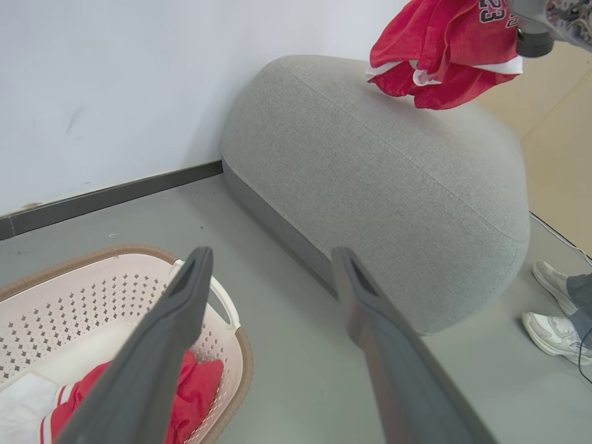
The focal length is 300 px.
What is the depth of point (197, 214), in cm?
66.6
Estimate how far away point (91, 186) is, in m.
0.526
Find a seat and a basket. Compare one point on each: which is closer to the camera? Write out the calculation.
Seat: pixel (377, 166), depth ≈ 46.4 cm
Basket: pixel (7, 320), depth ≈ 29.3 cm
Comparison: 29.3 < 46.4
Closer to the camera: basket
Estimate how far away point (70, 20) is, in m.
0.331
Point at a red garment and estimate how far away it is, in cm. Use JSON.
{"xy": [442, 49], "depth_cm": 40.2}
